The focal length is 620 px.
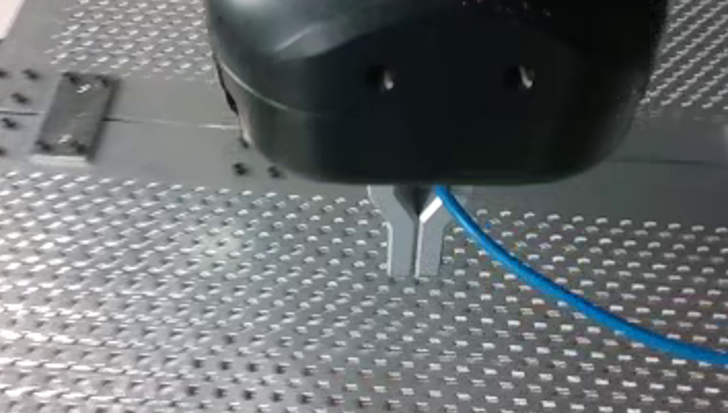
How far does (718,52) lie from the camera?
2.091ft

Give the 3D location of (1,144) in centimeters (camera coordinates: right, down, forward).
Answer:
(-31.7, -5.4, 55.4)

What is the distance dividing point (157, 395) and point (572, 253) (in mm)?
335

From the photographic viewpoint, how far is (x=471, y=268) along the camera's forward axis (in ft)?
1.625

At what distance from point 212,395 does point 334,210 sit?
0.176 metres

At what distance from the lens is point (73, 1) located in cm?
65.5

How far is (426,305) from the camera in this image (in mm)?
477

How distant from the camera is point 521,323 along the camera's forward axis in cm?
47.1

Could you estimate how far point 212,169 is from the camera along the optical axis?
1.787ft

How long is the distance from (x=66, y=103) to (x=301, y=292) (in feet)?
0.944

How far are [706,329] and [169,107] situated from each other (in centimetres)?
48.9

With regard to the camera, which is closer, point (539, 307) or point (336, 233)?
point (539, 307)

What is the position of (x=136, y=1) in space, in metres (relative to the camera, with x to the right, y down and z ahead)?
(-0.234, -0.212, 0.659)

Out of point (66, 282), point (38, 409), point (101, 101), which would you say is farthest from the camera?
point (101, 101)

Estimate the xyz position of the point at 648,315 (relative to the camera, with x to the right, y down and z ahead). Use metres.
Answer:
(0.219, 0.084, 0.477)

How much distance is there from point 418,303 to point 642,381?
0.171m

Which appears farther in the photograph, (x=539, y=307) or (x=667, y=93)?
(x=667, y=93)

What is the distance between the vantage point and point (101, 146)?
555 mm

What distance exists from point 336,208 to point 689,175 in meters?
0.313

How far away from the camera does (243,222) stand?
515mm

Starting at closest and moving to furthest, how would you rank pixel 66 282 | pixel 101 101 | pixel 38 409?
pixel 38 409
pixel 66 282
pixel 101 101

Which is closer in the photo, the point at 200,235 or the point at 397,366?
the point at 397,366

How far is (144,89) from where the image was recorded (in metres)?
0.592
